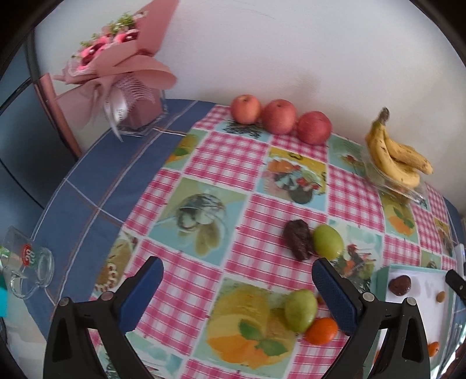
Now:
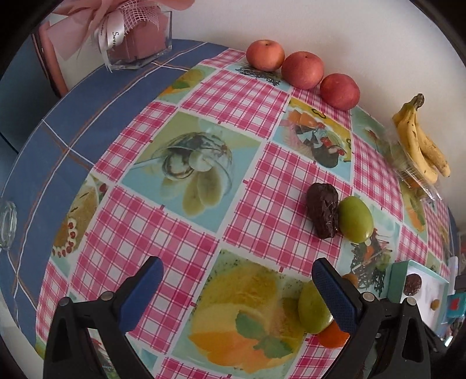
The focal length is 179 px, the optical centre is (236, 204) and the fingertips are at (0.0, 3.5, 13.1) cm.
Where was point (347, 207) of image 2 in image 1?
[317, 235]
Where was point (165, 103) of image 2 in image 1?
[171, 170]
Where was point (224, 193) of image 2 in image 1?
[223, 238]
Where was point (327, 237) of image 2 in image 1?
[303, 260]
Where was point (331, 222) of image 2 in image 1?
[303, 248]
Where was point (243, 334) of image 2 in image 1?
[245, 337]
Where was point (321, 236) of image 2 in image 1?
[299, 260]
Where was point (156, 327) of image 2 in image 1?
[181, 335]
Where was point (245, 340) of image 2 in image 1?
[247, 341]
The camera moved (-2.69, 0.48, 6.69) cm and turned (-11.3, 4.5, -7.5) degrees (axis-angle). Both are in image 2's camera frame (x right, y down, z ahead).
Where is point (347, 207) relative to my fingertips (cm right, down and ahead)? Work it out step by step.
Match in image 1: (317, 235)
Lens distortion: too large to triangulate
Depth ~ 15.1 cm
Right of the camera ~ 10.8 cm
Down from the camera ~ 0.3 cm
From the fingertips = (right, down, depth) - fingertips = (10.8, 0.3, 15.1) - (0.0, 3.5, 13.1) = (10.8, -3.2, 2.0) cm
Between the fingers? no
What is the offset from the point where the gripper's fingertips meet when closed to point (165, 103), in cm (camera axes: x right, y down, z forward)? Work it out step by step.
Match in image 1: (171, 170)
Lens distortion: too large to triangulate
Depth ~ 19.7 cm
Right of the camera ~ -9.4 cm
Down from the camera ~ -13.5 cm
From the fingertips = (right, down, depth) - fingertips = (-9.4, -13.5, 19.7) - (0.0, 3.5, 13.1) = (-9.4, -17.0, 6.6) cm
Between the fingers? no
